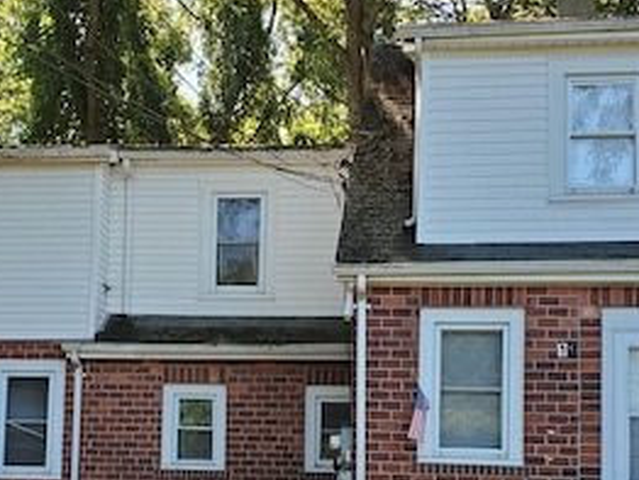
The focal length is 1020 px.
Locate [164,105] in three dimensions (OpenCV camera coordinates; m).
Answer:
(-3.38, -2.87, 22.71)

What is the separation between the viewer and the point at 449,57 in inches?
434

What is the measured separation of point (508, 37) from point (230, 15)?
1477 cm

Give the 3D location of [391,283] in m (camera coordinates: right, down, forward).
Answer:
(0.71, 0.45, 10.17)

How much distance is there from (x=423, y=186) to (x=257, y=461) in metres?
4.38

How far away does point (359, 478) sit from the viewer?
9814 millimetres

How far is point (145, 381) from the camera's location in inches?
521

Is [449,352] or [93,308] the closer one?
[449,352]

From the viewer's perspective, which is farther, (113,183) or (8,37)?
(8,37)

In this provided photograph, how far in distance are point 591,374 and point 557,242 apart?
56.5 inches

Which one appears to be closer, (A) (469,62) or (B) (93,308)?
(A) (469,62)

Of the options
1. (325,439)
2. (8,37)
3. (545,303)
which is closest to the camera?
(545,303)

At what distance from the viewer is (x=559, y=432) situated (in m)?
9.70

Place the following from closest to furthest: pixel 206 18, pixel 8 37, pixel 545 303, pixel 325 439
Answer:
1. pixel 545 303
2. pixel 325 439
3. pixel 8 37
4. pixel 206 18

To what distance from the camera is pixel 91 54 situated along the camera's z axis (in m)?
21.4

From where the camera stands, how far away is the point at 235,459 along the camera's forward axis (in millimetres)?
12892

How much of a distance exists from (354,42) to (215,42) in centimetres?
556

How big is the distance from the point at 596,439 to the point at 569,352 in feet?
2.88

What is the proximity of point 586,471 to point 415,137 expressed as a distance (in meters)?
4.07

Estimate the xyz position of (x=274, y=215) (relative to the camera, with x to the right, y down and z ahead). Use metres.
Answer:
(-0.63, -0.32, 14.22)

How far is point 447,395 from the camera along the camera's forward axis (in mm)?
10019

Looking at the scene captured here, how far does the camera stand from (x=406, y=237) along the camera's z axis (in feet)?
35.2

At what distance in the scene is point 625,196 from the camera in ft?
34.4
